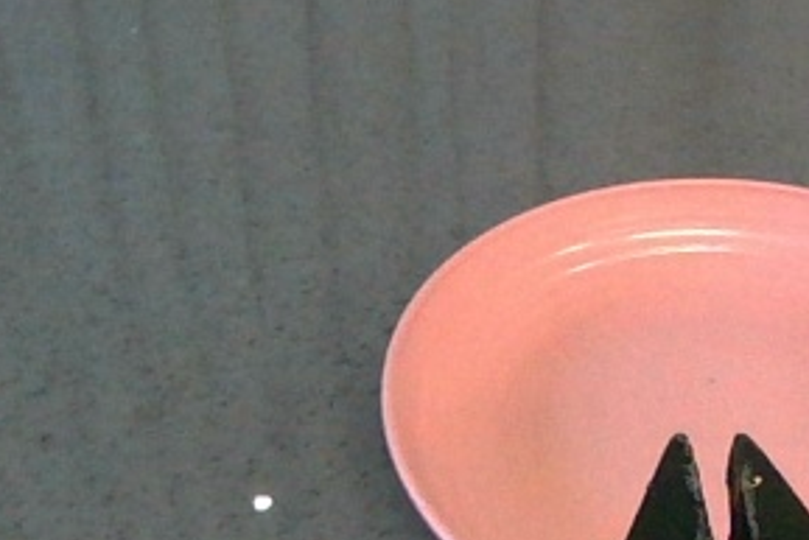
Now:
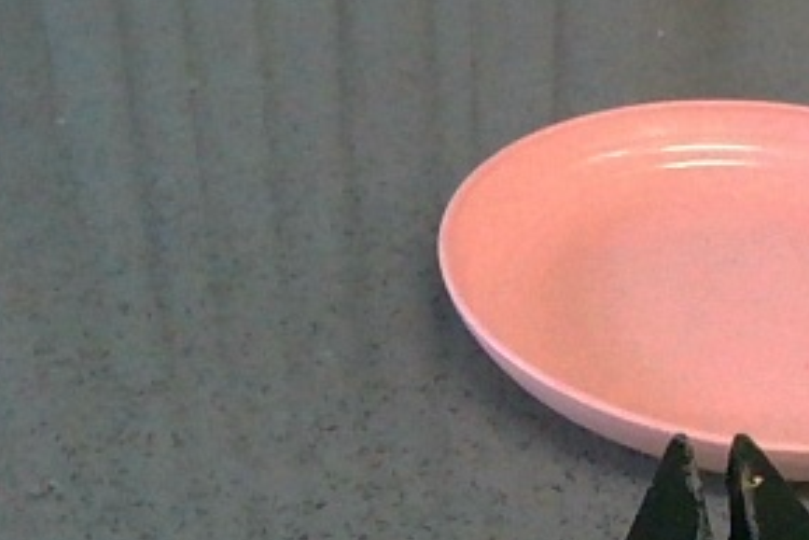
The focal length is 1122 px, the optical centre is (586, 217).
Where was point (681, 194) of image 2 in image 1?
[658, 289]
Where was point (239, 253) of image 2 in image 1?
[176, 362]
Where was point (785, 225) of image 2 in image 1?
[769, 328]
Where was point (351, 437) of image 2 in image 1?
out of view
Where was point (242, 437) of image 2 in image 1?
out of view
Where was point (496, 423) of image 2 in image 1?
out of view
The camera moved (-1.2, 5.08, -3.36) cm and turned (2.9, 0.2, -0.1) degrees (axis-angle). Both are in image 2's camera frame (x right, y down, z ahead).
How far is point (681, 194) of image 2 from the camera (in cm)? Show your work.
Same point in image 1: (658, 289)
Lens distortion: small
With the camera's turn undone = (658, 289) rotated by (-2.9, -0.2, 0.1) degrees = (654, 346)
Disparity in y = 346 − 194 = 152 px
Pixels from centre = 346 − 217 = 129 px
Depth = (focal length × move down − pixels from centre × move ahead) ÷ disparity = (1122 × 5.08 − 129 × (-3.36)) ÷ 152 = (5699.76 − (-433.44)) ÷ 152 = 6133.2 ÷ 152 = 40.4 cm
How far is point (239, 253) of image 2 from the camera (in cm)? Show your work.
Same point in image 1: (176, 362)
Lens distortion: small
With the camera's turn undone = (176, 362) rotated by (-2.9, -0.2, 0.1) degrees = (168, 420)
Disparity in y = 420 − 253 = 167 px
Pixels from centre = 420 − 217 = 203 px
Depth = (focal length × move down − pixels from centre × move ahead) ÷ disparity = (1122 × 5.08 − 203 × (-3.36)) ÷ 167 = (5699.76 − (-682.08)) ÷ 167 = 6381.84 ÷ 167 = 38.2 cm
